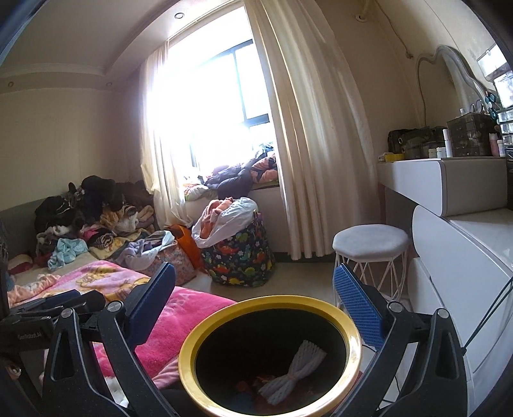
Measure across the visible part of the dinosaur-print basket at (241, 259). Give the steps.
Actual size ≈ 51.6 cm
Edge pixels: (212, 280), (268, 242)
Size in pixels = √((268 − 212)² + (280 − 242)²) = 68 px
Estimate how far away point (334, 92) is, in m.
1.041
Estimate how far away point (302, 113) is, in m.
1.191
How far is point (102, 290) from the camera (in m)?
0.485
